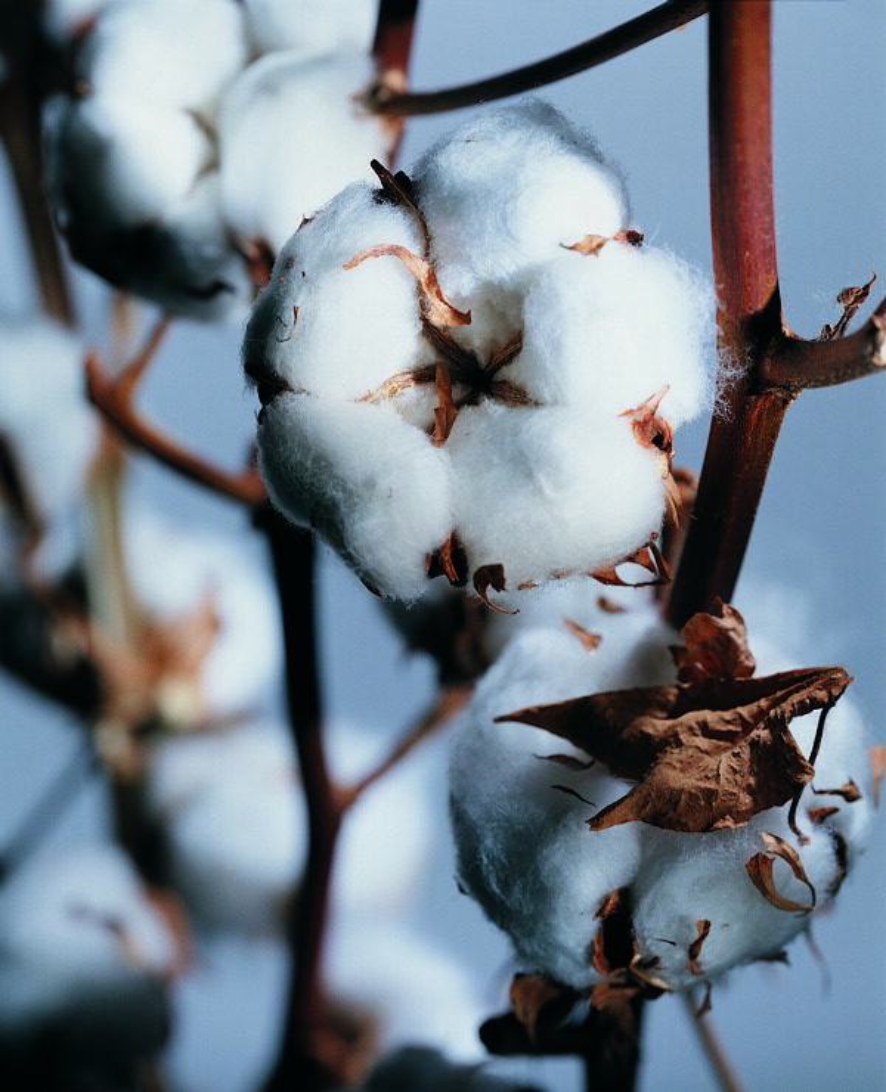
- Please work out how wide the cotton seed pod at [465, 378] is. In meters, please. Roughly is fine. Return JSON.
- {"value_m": 0.07}
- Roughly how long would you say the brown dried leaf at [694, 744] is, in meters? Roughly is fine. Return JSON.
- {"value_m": 0.05}
